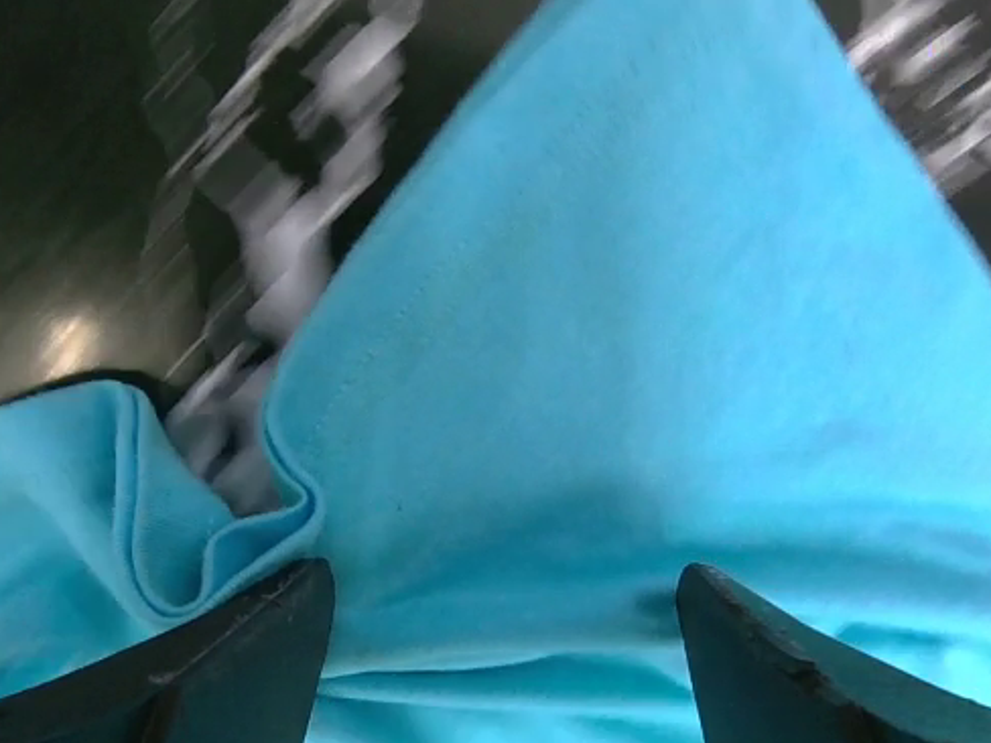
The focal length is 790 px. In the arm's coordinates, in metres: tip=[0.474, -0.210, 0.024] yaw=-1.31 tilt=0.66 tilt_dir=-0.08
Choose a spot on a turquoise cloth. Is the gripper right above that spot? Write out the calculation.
Turquoise cloth: pixel (671, 317)
Going straight down, the gripper lands at: (493, 582)
Offset right in the image ≈ 0.034 m
Offset up in the image ≈ 0.050 m
Image right, in the arm's axes = (cos(yaw), sin(yaw)) = (cos(-1.31), sin(-1.31)) = (0.258, -0.966)
Image up, in the arm's axes = (-sin(yaw), cos(yaw)) = (0.966, 0.258)
Move = offset right * image right + offset up * image up = 0.034 * (0.258, -0.966) + 0.050 * (0.966, 0.258) = (0.057, -0.020) m
Target = tip + move = (0.474, -0.210) + (0.057, -0.020) = (0.531, -0.230) m
Distance to move = sqrt(0.057^2 + (-0.020)^2) = 0.060 m
Lined up (within 0.02 m)? 0.060 >= 0.02, so no
